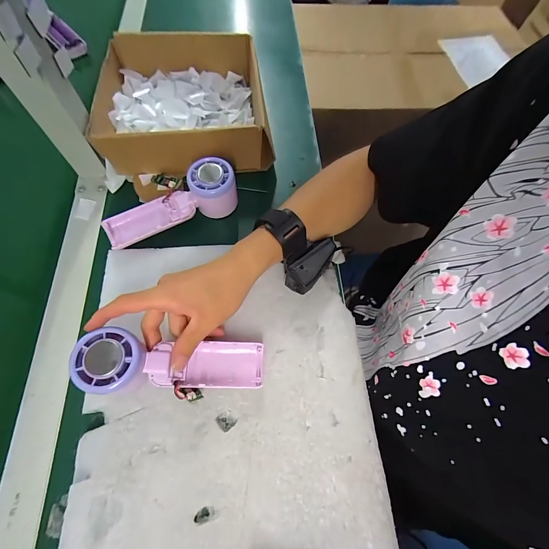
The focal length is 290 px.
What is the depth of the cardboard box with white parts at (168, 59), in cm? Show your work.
Edge pixels: (86, 135), (271, 135)
True size ≈ 27.0 cm
Apparent size = 271 - 86 = 185 px
Depth = focal length · true size / apparent size = 290 · 27.0 / 185 = 42.3 cm
